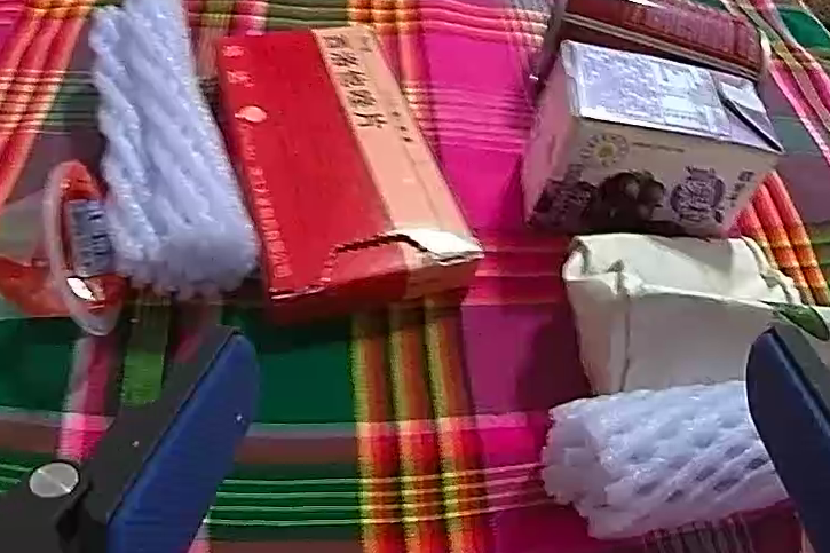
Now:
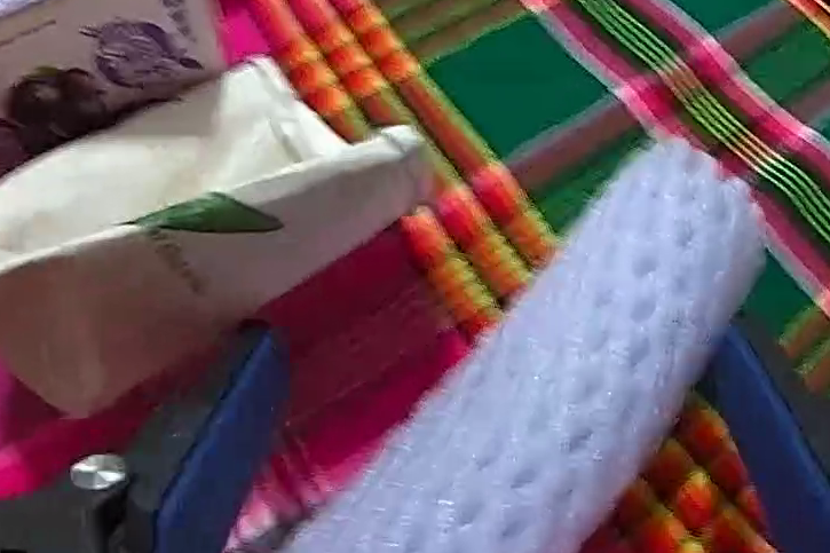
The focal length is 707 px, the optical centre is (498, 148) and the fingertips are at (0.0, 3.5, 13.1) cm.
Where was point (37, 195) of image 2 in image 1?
[637, 255]
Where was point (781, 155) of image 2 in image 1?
out of view
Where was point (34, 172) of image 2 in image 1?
[632, 238]
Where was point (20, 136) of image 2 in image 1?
[590, 204]
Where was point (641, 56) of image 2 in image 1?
out of view
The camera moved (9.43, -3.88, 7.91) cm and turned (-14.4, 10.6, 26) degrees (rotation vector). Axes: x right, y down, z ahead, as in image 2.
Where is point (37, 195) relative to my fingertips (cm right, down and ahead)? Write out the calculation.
In image 1: (637, 255)
Lens distortion: too large to triangulate
Estimated depth ≈ 11.8 cm
Right of the camera ≈ -9.1 cm
Down from the camera ≈ 0.9 cm
Offset = (right, down, depth) − fingertips = (-9.1, 0.9, 11.8) − (0.0, 3.5, 13.1) = (-9.1, -2.6, -1.3) cm
Between the fingers? no
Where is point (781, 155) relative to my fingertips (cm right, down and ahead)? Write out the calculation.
In image 1: out of view, so can't triangulate
Estimated depth ≈ 17.1 cm
Right of the camera ≈ 7.2 cm
Down from the camera ≈ 0.2 cm
Offset = (right, down, depth) − fingertips = (7.2, 0.2, 17.1) − (0.0, 3.5, 13.1) = (7.2, -3.3, 4.0) cm
Between the fingers? no
